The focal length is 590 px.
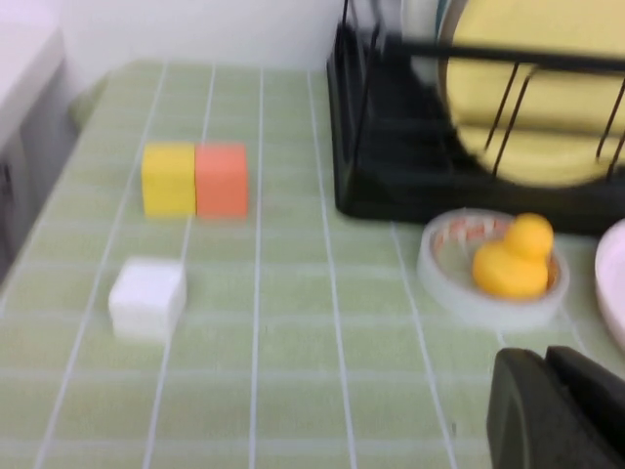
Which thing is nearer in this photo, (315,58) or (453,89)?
(453,89)

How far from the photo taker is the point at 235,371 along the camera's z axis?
294 millimetres

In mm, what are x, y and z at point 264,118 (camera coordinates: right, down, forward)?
(-39, -107, 509)

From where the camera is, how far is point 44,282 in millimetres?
337

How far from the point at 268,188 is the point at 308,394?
18.2cm

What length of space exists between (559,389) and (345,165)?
0.32 meters

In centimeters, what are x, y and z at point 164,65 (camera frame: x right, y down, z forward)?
(-14.2, -17.4, 58.3)

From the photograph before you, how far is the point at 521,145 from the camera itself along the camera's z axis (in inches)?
15.98

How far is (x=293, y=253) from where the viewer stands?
1.208 ft

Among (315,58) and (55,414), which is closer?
(55,414)

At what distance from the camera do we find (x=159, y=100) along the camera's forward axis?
1.723 ft

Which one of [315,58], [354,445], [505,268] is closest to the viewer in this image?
[354,445]

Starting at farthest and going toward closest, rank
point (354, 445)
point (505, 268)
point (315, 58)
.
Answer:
point (315, 58) > point (505, 268) > point (354, 445)

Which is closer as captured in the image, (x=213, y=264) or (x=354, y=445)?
(x=354, y=445)

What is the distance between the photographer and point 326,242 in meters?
0.38

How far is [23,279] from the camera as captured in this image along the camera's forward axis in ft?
1.11

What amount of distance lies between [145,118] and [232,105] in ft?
0.26

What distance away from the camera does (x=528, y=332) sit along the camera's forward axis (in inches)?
12.78

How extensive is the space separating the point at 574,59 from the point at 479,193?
96 millimetres

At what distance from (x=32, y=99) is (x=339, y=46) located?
0.926 ft

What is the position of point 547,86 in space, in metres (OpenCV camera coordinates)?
(0.157, -0.104, 0.394)

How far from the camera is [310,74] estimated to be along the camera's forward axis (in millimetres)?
588

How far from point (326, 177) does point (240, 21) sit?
0.23 m
